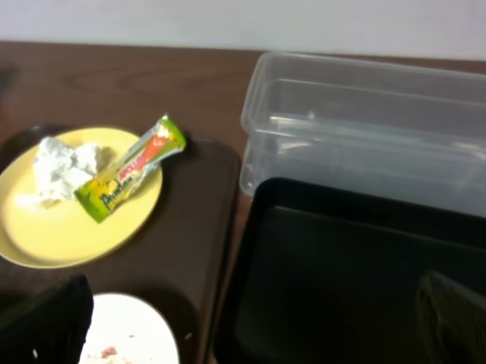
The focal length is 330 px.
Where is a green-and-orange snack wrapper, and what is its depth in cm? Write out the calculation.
Pixel: (111, 187)
Opposite edges: (85, 208), (178, 129)
Apparent size = √((178 − 85)² + (208 − 129)²) = 122 px
Physical size ≈ 13.2 cm
Depth = focal length × physical size ÷ apparent size = 330 × 13.2 ÷ 122 = 35.7 cm
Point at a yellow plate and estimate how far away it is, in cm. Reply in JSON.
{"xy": [53, 238], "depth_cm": 33.9}
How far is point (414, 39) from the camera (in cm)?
53.5
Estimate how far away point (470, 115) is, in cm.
38.1
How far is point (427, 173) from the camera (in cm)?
31.7
